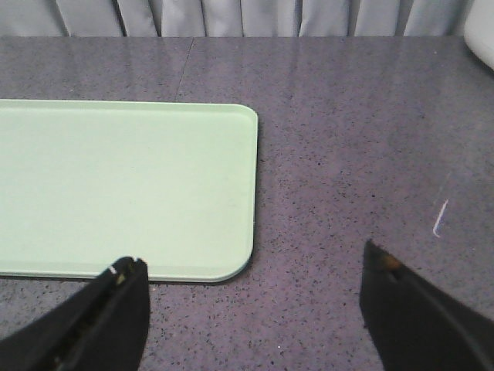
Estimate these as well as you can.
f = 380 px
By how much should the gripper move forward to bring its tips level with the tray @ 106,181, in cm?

Approximately 28 cm

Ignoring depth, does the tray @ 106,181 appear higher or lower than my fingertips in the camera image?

Higher

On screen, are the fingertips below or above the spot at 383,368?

Above

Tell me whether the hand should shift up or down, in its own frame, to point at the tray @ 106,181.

Down

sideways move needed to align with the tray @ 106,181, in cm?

Left 15 cm

